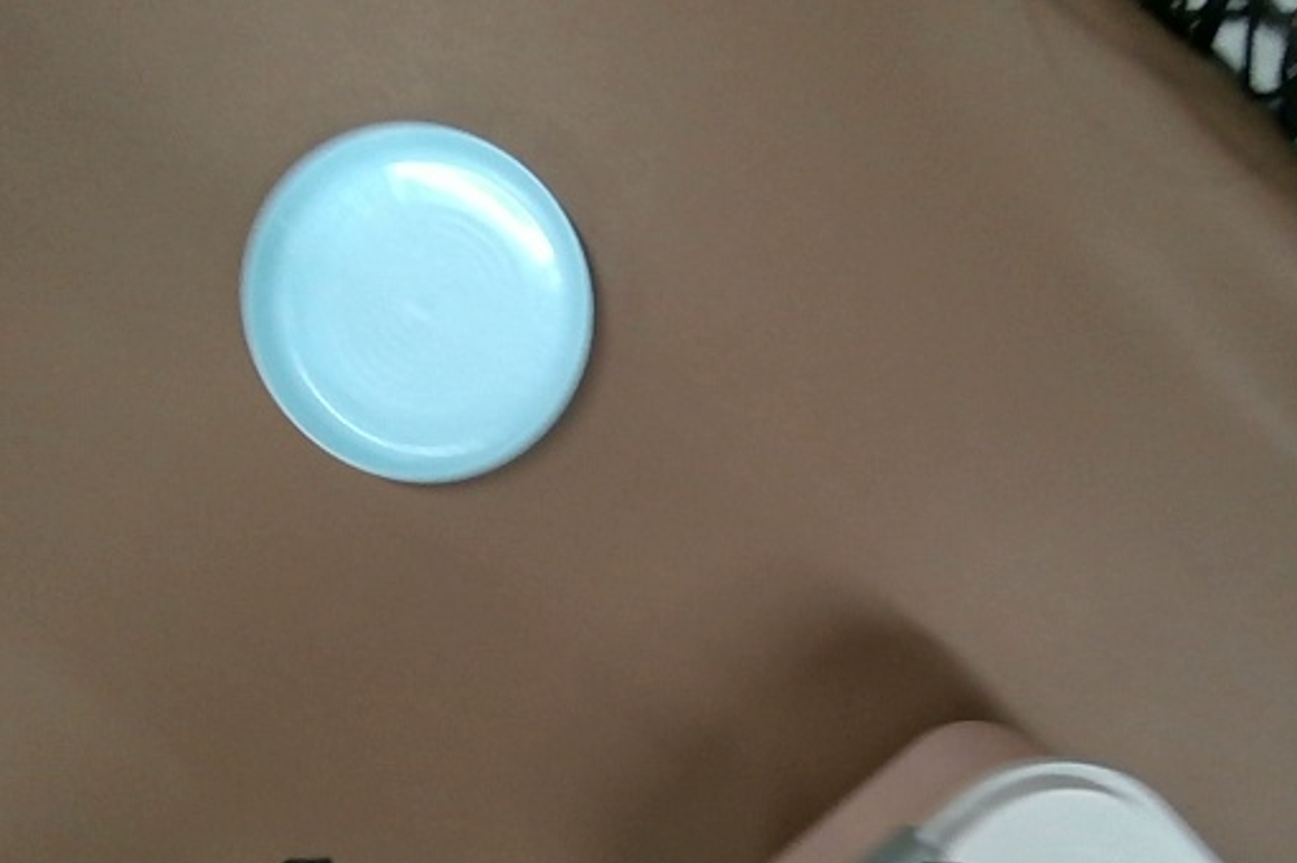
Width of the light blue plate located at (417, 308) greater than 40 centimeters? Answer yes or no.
no

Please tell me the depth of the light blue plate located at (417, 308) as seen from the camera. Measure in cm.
roughly 53.5 centimeters

